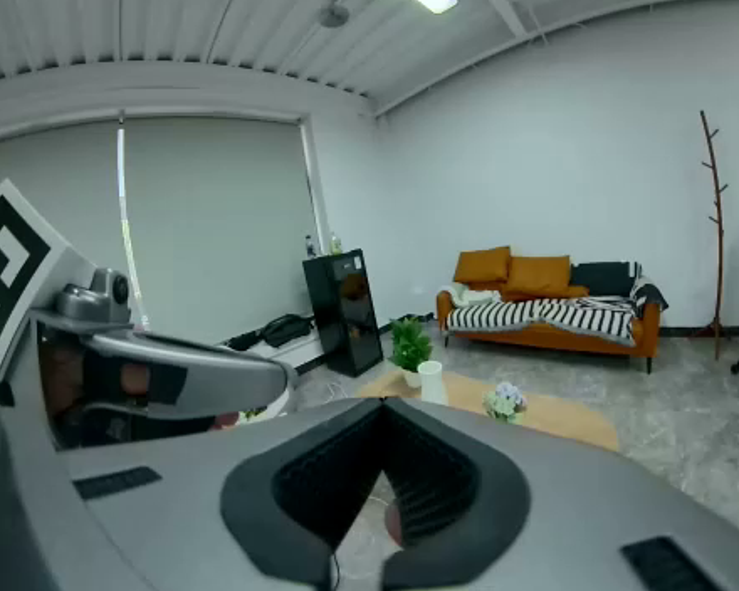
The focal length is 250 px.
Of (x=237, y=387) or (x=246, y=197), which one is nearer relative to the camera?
(x=237, y=387)

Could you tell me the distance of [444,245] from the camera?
2.75m

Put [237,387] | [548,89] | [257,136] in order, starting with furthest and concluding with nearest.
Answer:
1. [257,136]
2. [548,89]
3. [237,387]

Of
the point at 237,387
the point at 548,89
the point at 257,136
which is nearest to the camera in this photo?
the point at 237,387

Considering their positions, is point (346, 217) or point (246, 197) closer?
point (246, 197)

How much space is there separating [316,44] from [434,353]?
300.0 cm

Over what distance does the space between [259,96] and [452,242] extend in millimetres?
2483

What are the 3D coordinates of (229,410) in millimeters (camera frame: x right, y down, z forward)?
(-73, 61, 120)

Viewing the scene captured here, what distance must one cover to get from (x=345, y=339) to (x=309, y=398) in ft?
1.82

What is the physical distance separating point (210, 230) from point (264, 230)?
0.49m

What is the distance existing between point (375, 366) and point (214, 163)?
2.36 meters

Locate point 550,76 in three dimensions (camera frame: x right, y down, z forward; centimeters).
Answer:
(155.1, -187.4, 141.8)

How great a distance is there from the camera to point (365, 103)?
2646 millimetres

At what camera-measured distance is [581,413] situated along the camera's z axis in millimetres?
656

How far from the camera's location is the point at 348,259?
2089mm

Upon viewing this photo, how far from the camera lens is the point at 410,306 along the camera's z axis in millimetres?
3333

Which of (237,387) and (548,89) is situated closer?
(237,387)

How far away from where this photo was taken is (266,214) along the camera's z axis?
2293 mm

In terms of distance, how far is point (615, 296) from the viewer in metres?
1.47

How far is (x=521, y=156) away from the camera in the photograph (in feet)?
6.15

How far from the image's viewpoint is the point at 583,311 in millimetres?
1473

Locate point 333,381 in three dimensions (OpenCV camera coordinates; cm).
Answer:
(-31.8, 75.7, 218.4)

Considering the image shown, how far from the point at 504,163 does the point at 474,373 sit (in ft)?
6.25
